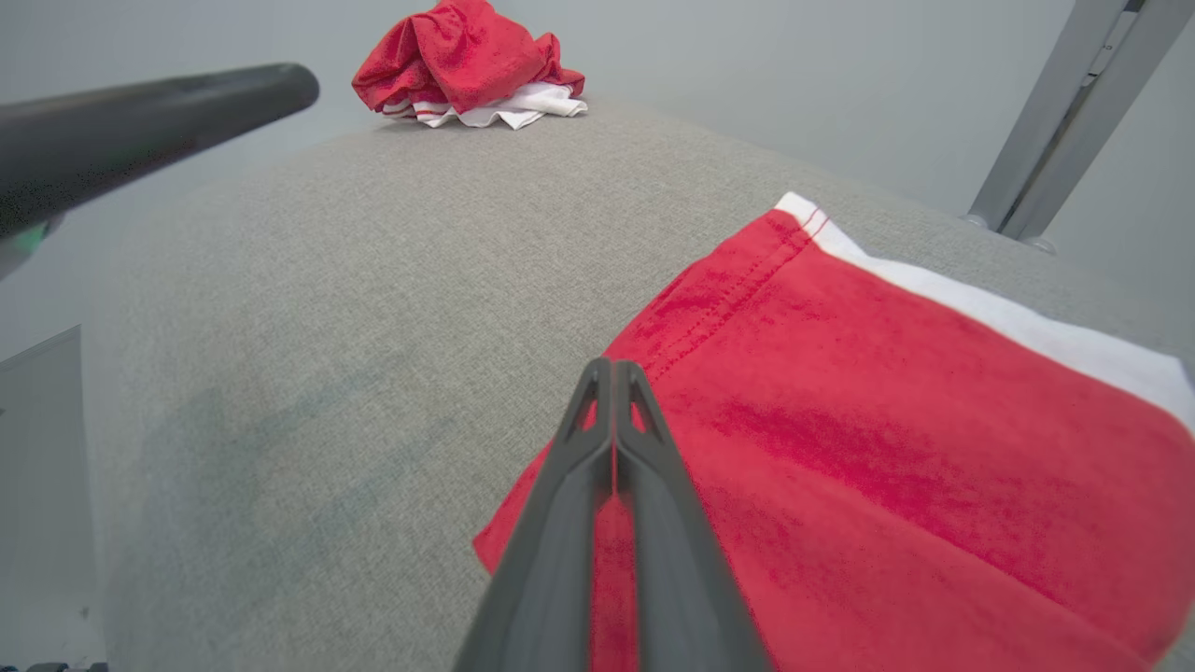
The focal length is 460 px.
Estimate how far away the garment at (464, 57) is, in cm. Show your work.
Actual size ≈ 16.9 cm
Edges: (368, 57), (559, 57)
Size in the image = 559 − 368 = 191 px
Depth = focal length × actual size ÷ size in the image = 460 × 16.9 ÷ 191 = 40.7 cm
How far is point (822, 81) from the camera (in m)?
0.560
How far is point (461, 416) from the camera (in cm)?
19.6
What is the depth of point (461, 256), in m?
0.272
